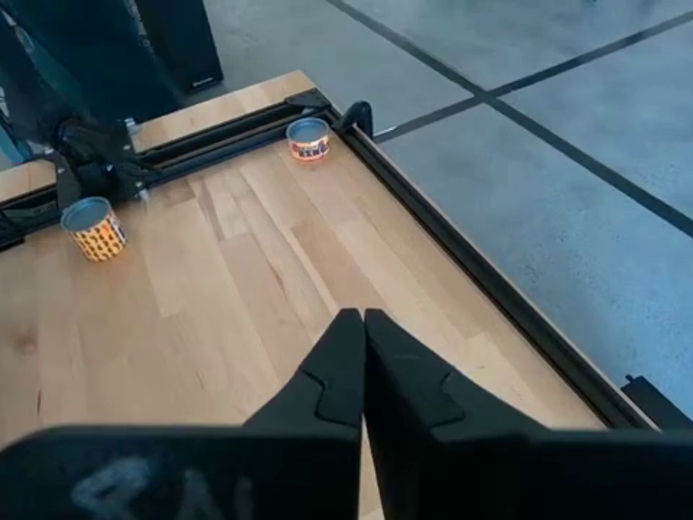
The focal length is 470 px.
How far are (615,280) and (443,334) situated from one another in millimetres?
1306

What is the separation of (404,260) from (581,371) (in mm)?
216

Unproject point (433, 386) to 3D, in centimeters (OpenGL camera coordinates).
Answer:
(1.3, -1.9, -7.1)

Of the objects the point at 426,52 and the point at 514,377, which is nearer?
the point at 514,377

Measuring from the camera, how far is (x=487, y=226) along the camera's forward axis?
1.76 meters

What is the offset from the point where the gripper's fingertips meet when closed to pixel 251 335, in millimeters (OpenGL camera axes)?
(-108, -66, -403)

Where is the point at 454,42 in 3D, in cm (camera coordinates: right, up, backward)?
(61.7, 125.5, -272.9)

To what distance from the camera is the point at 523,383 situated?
456 mm

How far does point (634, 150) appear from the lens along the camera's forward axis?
1982mm

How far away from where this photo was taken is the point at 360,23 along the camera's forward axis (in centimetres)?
299.2

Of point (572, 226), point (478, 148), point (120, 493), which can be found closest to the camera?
point (120, 493)

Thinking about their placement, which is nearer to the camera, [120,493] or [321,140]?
[120,493]

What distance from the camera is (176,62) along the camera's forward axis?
2439 millimetres

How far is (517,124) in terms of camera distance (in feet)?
7.10

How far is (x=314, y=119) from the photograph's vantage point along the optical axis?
0.72 m

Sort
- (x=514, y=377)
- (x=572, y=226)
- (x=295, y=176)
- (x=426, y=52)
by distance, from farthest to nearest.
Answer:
(x=426, y=52) → (x=572, y=226) → (x=295, y=176) → (x=514, y=377)

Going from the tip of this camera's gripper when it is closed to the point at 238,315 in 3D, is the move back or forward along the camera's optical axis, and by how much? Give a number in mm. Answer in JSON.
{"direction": "forward", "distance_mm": 422}

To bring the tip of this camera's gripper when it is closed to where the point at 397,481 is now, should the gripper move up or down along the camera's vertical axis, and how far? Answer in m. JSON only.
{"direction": "down", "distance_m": 0.019}

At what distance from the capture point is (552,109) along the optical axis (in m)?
2.22

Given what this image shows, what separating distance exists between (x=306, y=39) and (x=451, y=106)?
116.5cm

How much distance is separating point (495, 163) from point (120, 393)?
5.972 feet

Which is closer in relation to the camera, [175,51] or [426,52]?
[175,51]

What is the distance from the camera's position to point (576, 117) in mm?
2163

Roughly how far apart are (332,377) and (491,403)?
0.076 feet

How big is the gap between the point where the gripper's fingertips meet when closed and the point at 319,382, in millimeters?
40

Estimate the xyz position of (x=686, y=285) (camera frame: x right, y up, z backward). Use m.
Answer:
(1.060, -0.079, -1.532)

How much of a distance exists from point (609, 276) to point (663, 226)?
0.34m
